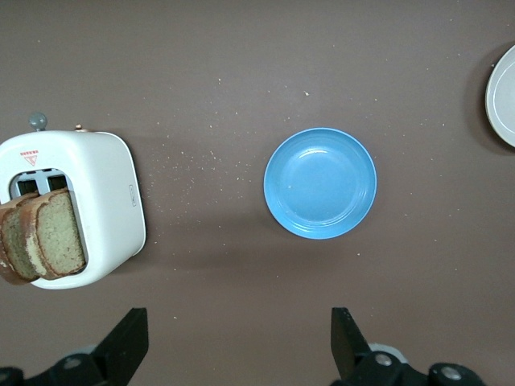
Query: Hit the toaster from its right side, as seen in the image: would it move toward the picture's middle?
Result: no
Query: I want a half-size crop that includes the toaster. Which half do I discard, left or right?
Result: right
